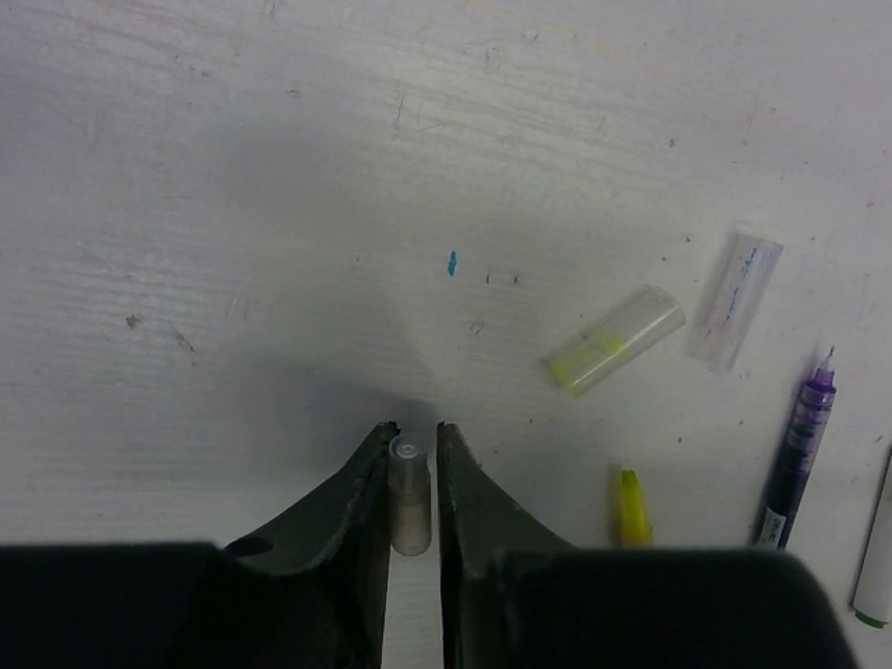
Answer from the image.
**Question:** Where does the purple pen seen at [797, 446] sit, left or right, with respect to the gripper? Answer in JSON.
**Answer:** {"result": "right"}

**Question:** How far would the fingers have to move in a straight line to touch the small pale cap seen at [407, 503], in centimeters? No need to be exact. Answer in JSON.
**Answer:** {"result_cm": 2}

